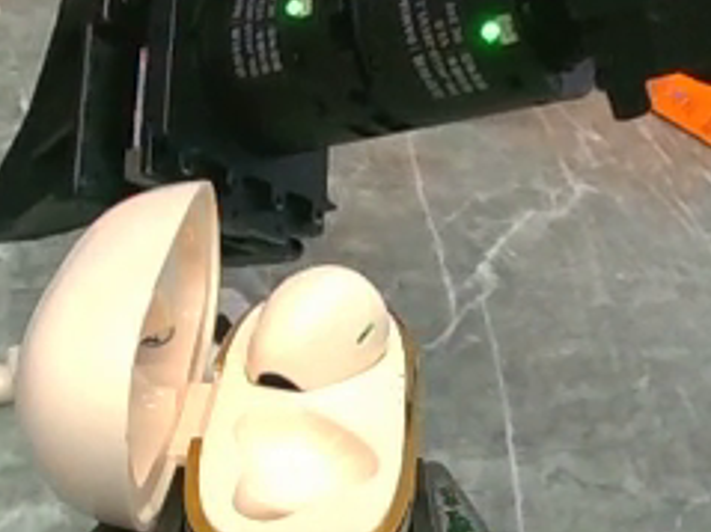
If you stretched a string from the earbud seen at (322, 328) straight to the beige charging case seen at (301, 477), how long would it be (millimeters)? 20 mm
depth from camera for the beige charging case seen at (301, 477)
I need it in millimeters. 117 mm
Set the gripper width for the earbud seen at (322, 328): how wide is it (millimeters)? 15 mm
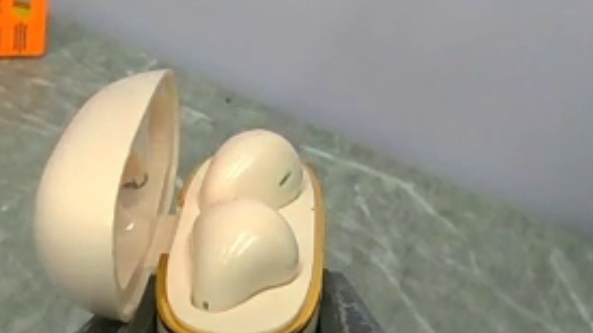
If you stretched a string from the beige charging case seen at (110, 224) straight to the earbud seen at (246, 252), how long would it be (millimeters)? 19 mm
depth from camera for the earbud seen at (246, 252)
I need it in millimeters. 113 mm
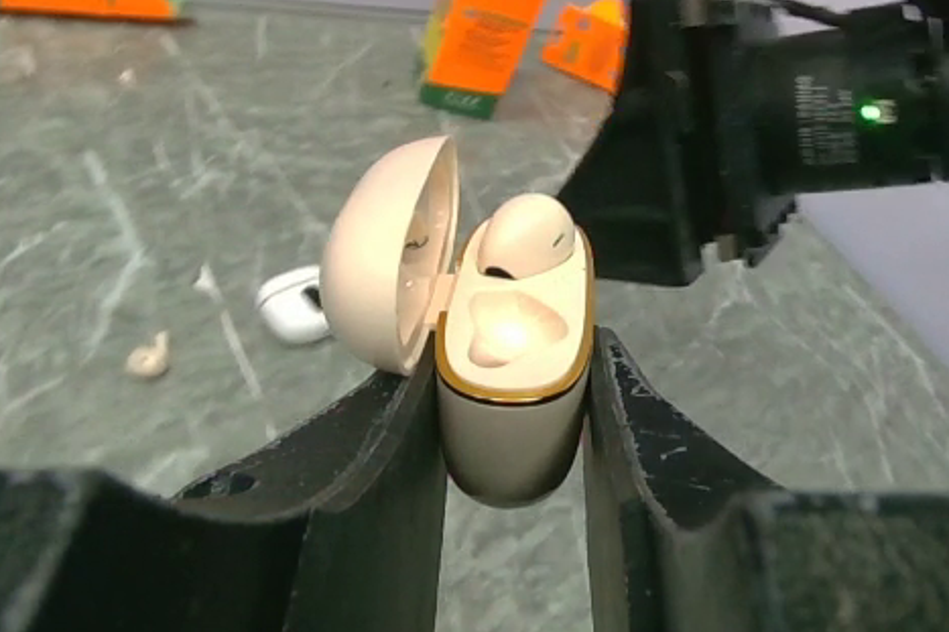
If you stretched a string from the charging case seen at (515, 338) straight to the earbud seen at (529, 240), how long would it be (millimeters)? 20 mm
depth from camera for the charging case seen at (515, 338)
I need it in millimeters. 116 mm
